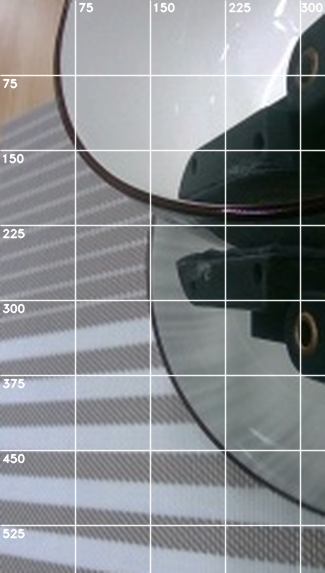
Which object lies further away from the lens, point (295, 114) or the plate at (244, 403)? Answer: The plate at (244, 403)
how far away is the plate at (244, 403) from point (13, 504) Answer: 143 mm
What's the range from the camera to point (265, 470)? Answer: 148 mm
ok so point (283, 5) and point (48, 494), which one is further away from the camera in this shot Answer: Point (48, 494)
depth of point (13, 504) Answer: 253 mm
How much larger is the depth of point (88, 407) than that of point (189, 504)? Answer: 45 mm
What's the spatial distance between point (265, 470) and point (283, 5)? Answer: 155 mm
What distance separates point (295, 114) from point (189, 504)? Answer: 161 mm
